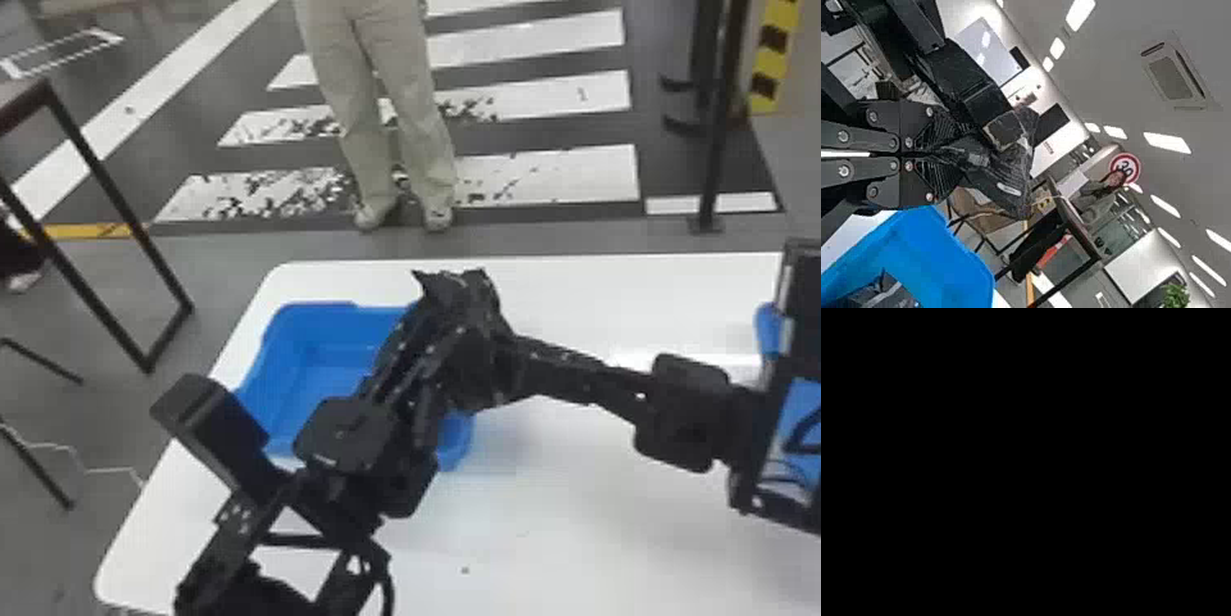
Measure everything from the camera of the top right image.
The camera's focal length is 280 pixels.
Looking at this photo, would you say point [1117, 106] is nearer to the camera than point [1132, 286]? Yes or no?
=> Yes.
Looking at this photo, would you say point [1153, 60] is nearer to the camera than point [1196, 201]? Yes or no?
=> Yes.
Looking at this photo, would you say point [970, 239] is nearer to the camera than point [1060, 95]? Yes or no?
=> Yes.
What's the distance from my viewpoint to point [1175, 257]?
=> Maybe 20.9 feet.
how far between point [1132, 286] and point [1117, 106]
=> Straight line: 14.3 feet.
